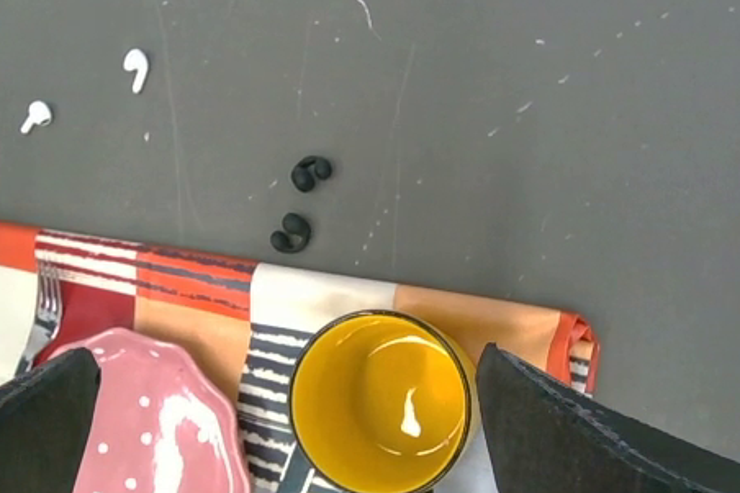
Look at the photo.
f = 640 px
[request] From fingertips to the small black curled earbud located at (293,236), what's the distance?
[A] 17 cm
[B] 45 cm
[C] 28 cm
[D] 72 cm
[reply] [C] 28 cm
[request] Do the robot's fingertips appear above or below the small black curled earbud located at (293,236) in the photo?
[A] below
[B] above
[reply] [A] below
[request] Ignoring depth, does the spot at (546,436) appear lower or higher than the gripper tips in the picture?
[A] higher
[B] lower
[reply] [B] lower
